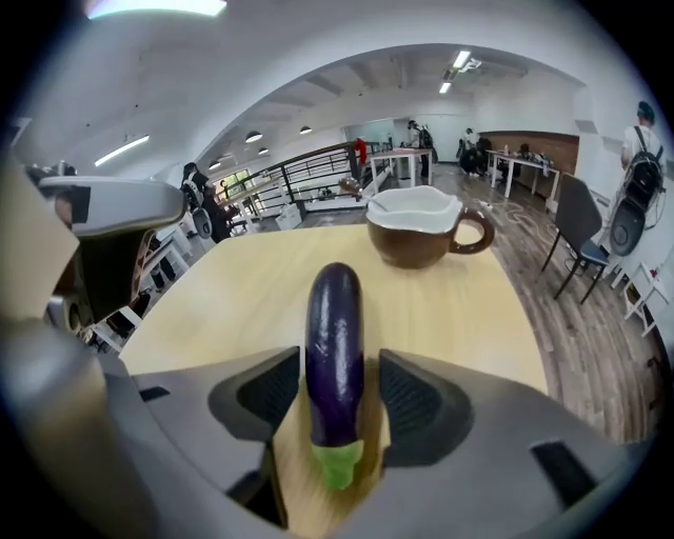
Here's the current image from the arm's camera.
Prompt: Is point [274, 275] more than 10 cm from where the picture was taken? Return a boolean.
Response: true

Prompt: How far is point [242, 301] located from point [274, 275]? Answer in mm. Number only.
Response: 58

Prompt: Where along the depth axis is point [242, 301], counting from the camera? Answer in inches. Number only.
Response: 7.7

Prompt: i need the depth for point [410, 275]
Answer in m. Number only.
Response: 0.166

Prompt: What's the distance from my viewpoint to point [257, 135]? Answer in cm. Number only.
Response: 349.2

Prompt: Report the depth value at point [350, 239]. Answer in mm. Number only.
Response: 235

